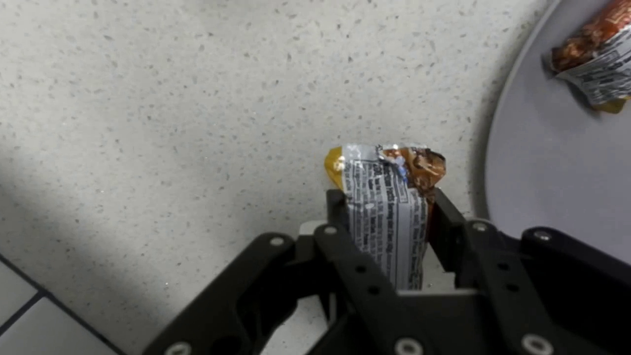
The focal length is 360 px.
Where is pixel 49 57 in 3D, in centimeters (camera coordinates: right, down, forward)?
(-15.1, -6.5, 20.1)

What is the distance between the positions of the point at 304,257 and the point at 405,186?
57 millimetres

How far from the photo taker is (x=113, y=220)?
0.790 ft

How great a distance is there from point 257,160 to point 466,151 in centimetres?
12.4

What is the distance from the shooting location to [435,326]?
84 millimetres

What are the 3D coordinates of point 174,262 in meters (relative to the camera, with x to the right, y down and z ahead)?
(-0.101, 0.062, 0.252)

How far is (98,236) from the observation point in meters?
0.246

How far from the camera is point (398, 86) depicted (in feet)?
0.650

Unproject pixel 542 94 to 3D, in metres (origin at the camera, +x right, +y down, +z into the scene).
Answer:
(0.119, -0.042, 0.192)

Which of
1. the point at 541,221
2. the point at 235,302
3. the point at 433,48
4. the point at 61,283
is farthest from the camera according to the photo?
the point at 61,283

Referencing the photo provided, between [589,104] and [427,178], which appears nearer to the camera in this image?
[427,178]

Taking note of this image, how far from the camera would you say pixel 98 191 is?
0.233m

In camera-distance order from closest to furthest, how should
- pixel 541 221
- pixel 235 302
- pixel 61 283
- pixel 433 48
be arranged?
1. pixel 235 302
2. pixel 433 48
3. pixel 541 221
4. pixel 61 283

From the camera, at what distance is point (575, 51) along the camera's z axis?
167 millimetres

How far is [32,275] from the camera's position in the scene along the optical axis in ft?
0.860

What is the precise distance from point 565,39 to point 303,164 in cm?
15.0

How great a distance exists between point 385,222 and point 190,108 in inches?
5.18

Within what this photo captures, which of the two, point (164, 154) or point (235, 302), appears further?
point (164, 154)

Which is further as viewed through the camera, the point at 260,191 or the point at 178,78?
the point at 260,191

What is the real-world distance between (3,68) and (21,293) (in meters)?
0.157

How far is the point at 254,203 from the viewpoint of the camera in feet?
0.758

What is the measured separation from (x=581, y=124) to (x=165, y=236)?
0.262 metres

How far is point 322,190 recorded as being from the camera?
0.225 meters
